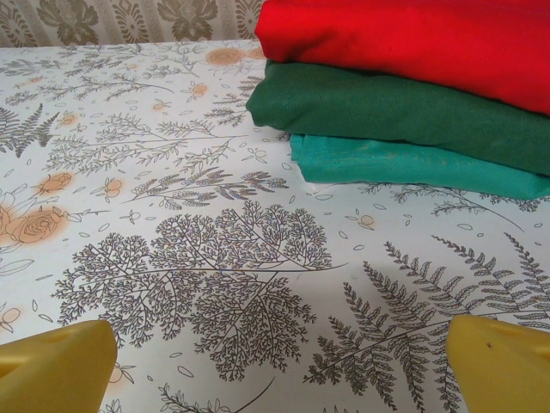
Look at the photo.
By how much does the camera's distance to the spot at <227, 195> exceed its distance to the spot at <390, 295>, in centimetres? approx. 5.0 centimetres
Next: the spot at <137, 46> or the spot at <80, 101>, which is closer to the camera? the spot at <80, 101>
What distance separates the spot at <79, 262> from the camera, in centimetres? approx. 19.6 centimetres
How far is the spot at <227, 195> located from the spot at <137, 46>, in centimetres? approx. 26.5 centimetres
